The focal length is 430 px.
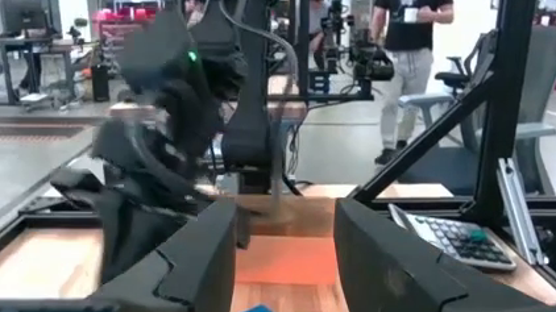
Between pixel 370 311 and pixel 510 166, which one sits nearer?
pixel 370 311

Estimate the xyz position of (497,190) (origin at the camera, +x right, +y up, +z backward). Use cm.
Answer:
(33.0, -5.1, -66.2)

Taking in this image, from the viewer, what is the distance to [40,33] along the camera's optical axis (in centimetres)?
474.3

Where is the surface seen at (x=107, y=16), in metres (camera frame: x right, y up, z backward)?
(-1.910, 1.562, -4.614)

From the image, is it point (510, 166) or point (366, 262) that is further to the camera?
point (510, 166)

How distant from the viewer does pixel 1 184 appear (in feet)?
9.915

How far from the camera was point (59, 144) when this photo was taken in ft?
13.219

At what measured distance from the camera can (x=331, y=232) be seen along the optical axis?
586mm

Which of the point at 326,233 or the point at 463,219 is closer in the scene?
the point at 326,233

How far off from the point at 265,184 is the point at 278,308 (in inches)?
8.62

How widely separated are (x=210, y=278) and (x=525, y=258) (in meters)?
0.640

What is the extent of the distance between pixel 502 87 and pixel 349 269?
24.26 inches

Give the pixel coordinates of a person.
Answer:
(409,25)

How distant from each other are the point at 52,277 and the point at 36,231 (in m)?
0.152

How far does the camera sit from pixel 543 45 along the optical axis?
5.233 ft

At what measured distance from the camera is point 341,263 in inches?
3.85

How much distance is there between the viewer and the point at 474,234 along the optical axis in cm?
62.8

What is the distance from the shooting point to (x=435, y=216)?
0.683 m
